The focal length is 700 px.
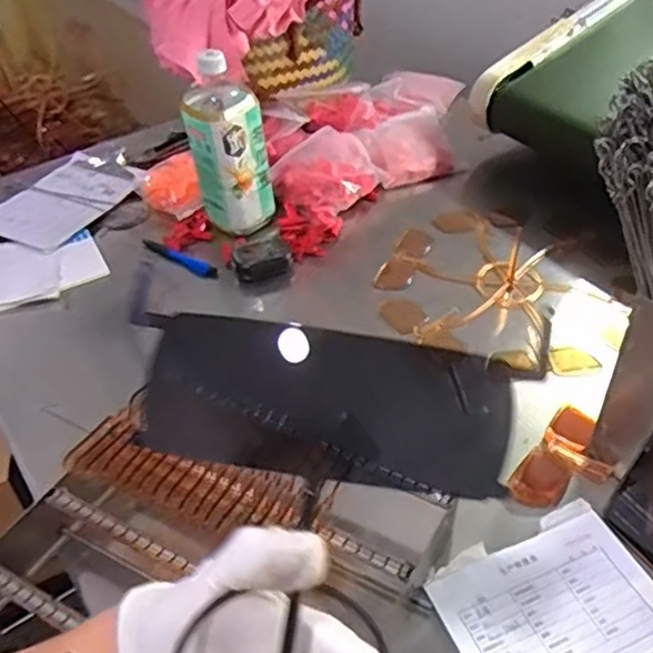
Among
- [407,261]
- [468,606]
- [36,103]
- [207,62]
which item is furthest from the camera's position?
[36,103]

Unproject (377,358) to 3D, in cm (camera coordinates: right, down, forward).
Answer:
(5.1, 3.2, 68.9)

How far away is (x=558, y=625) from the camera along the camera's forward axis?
0.53 m

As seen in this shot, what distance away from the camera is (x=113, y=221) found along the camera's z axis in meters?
1.01

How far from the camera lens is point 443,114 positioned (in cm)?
115.1

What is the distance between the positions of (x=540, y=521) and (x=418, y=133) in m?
0.67

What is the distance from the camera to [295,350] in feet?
1.27

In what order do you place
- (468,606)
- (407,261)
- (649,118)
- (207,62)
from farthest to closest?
(407,261), (207,62), (468,606), (649,118)

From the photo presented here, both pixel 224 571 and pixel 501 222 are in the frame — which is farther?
pixel 501 222

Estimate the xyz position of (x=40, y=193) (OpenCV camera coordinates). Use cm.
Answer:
(-41.3, -19.1, 106.7)

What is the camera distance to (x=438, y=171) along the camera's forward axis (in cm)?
104.7

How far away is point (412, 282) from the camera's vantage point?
887 millimetres

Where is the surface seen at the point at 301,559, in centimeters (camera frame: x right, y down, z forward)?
(-0.9, 8.4, 24.7)

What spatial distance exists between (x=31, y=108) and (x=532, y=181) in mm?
1131

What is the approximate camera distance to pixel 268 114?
1063 mm

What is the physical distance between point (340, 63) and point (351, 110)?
0.12m

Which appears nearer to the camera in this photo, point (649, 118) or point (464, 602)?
point (649, 118)

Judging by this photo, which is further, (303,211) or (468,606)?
(303,211)

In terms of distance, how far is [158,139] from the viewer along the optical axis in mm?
1142

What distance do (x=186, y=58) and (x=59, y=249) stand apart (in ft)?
1.02

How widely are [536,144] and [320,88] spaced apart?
346 millimetres

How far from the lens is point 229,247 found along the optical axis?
3.055 feet

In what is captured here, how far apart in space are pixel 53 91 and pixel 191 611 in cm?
159.4
